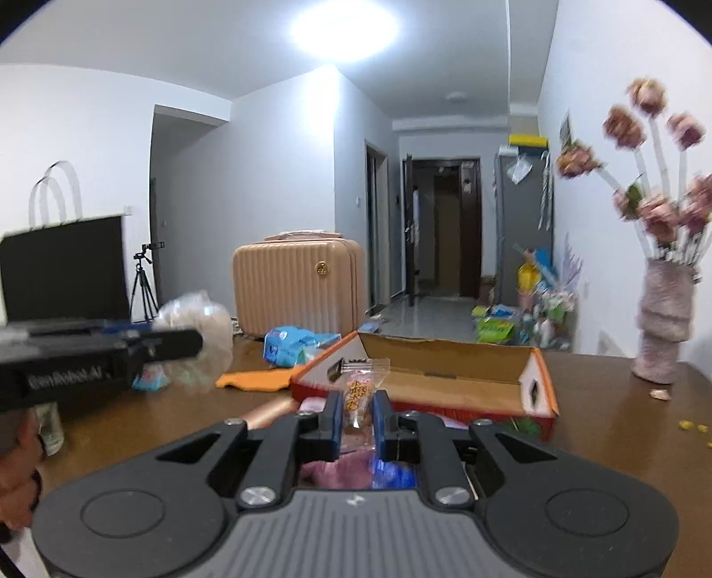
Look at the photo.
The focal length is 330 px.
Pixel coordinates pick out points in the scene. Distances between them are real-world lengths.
Q: Please give distance of point (490,113) from point (362,164). Roughly is fine.
A: 2.0 meters
Q: Locate a tripod and estimate the distance from the camera (meters). Write "NOT_FOUND" for anything that's not in the picture.
A: (143,284), 2.3 meters
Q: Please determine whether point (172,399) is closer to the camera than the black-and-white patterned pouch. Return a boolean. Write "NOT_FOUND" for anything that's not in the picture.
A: NOT_FOUND
